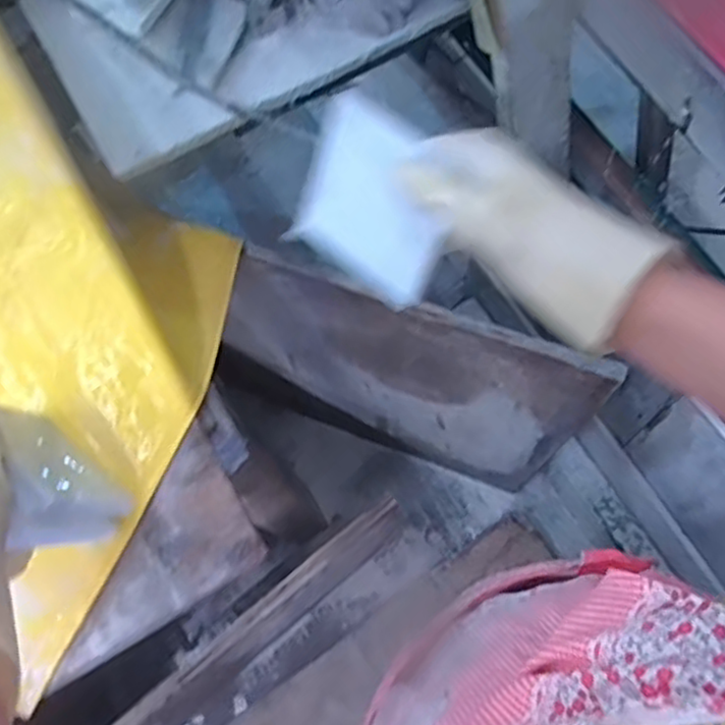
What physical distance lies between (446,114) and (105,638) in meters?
1.288

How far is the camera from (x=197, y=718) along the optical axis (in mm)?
1147

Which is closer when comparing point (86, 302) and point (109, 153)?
point (86, 302)

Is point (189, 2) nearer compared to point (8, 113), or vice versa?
point (8, 113)

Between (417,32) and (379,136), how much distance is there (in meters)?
0.321

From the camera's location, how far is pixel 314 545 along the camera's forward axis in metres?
1.213

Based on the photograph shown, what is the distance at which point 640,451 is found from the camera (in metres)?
0.921

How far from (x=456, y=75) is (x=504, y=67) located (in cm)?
80.3

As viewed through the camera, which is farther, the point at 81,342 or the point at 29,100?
the point at 29,100

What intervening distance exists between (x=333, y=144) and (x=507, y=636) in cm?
31.1

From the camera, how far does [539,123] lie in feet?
2.512

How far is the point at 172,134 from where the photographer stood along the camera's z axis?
0.673 meters

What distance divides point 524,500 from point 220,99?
861mm

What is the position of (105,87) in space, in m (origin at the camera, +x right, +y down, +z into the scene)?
(-0.249, -0.266, 0.690)

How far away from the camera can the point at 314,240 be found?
19.90 inches

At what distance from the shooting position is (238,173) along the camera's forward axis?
4.902ft

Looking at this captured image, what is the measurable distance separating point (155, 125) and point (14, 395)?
0.302 metres

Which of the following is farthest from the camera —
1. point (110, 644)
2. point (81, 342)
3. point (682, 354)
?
point (81, 342)

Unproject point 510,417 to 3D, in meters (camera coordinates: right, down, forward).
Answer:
(0.188, 0.070, 0.906)

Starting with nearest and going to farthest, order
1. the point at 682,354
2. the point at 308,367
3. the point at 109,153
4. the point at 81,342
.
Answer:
the point at 682,354 < the point at 81,342 < the point at 109,153 < the point at 308,367

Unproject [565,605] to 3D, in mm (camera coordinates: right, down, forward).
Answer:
(108, 129, 379)

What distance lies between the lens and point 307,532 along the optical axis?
1.218 metres

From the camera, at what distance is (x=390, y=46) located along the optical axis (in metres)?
0.693
